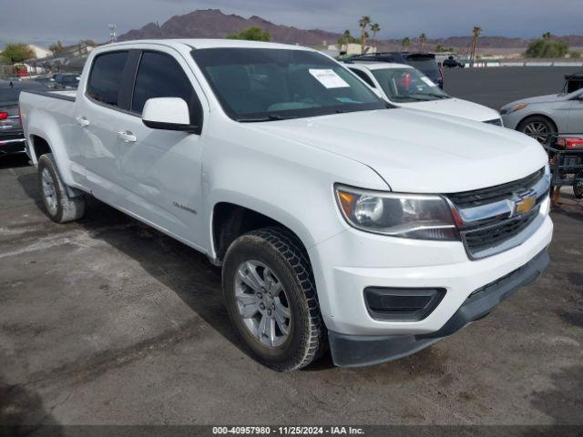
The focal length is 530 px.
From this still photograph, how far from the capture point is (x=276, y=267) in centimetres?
275

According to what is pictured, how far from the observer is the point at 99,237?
547cm

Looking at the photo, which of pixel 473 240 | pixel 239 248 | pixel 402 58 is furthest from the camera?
pixel 402 58

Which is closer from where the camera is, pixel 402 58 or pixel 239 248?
pixel 239 248

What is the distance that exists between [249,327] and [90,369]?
0.97 meters

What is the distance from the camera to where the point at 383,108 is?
395cm

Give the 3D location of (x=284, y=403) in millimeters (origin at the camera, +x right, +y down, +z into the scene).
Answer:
(-36, 986, 2818)

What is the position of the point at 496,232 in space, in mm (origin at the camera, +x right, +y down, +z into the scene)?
(1028, 71, 2650)

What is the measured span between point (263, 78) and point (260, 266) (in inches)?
56.1

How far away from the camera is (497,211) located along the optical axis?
259 centimetres

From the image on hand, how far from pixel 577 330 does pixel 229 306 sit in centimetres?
231

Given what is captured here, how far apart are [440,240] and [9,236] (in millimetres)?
4774

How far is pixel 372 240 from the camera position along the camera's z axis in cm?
238

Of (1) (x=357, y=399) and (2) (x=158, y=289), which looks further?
(2) (x=158, y=289)

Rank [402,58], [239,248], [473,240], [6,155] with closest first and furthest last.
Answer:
[473,240] < [239,248] < [6,155] < [402,58]

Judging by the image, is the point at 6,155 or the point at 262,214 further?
the point at 6,155

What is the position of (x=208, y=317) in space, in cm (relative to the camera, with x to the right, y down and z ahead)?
(-59, 70, 375)

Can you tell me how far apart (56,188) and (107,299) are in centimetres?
204

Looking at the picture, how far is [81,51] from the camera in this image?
36.9m

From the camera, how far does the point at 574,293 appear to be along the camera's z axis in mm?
4027

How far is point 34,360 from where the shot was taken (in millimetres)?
3227

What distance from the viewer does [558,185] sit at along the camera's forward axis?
605 centimetres

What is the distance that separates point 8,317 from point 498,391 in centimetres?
327
